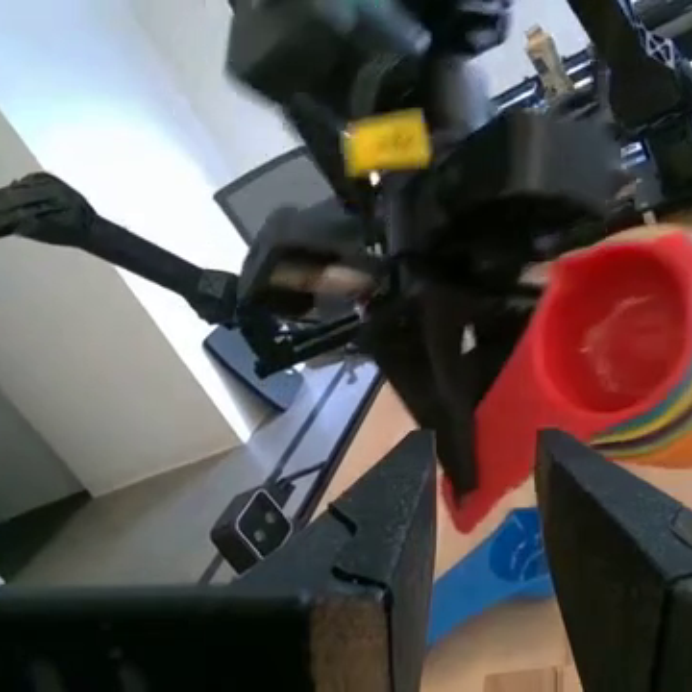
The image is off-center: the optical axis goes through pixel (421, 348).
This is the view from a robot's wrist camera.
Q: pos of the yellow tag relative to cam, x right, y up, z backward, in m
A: (-0.019, 0.090, -0.265)
